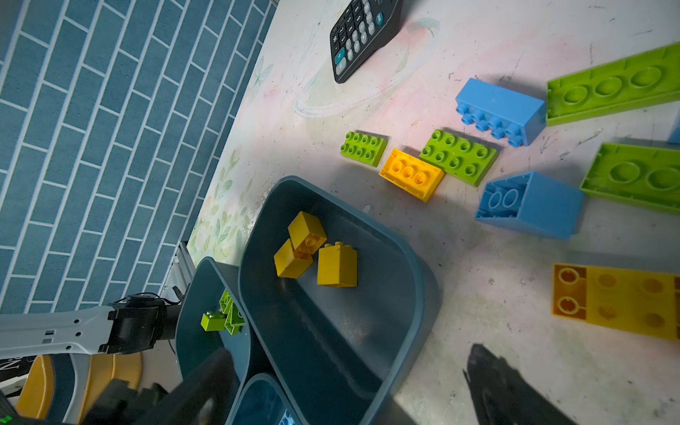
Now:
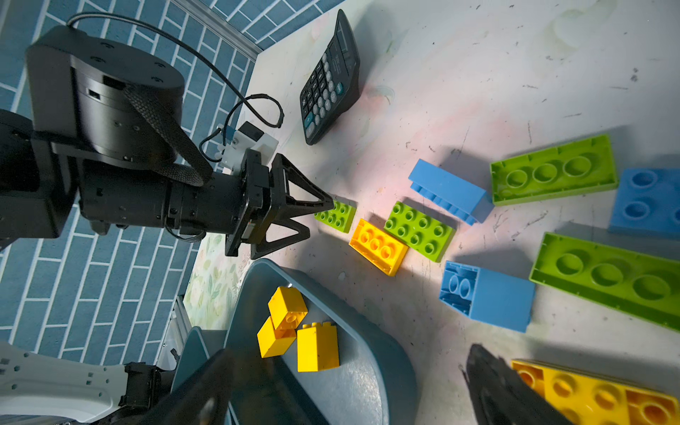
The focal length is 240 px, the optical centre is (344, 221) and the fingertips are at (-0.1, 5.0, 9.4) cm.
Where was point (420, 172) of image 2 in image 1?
[469, 90]
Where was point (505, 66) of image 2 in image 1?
out of view
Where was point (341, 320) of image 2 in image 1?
[371, 232]
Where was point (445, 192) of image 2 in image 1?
[498, 107]
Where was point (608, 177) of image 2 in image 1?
[677, 86]
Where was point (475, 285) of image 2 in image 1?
[526, 190]
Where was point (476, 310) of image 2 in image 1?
[524, 214]
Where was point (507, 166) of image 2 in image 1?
[564, 86]
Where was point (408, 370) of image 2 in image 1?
[434, 287]
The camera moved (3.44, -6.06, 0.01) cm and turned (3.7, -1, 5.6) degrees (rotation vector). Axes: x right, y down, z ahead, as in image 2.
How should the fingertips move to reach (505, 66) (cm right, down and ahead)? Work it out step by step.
Match in image 1: out of view, so can't triangulate
Estimated depth ≈ 20.9 cm
Right of the camera ≈ 14.0 cm
Down from the camera ≈ -12.7 cm
Offset = (right, down, depth) - fingertips = (14.0, -12.7, 20.9) - (-0.1, 5.0, 9.4) = (14.1, -17.7, 11.5) cm
Between the fingers? no
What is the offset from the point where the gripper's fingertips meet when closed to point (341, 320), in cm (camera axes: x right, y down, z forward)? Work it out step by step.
Match in image 1: (371, 232)
Lens distortion: small
With the camera's turn undone = (371, 232) rotated by (-3.7, 1, -5.6) degrees = (377, 245)
Parallax in y = 245 - 320 = -75 px
Pixels from centre = 245 - 221 = 24 px
Depth = (focal length · move down - pixels from centre · move ahead) / parallax = (240 · (-6.06) - 24 · 0.01) / (-75) = (-1454.4 - 0.24) / (-75) = -1454.64 / (-75) = 19.4 cm
Right of the camera ≈ -0.3 cm
Down from the camera ≈ 7.4 cm
Offset = (right, down, depth) - fingertips = (-0.3, 7.4, 19.4) - (-0.1, 5.0, 9.4) = (-0.2, 2.4, 10.0) cm
Between the fingers? no
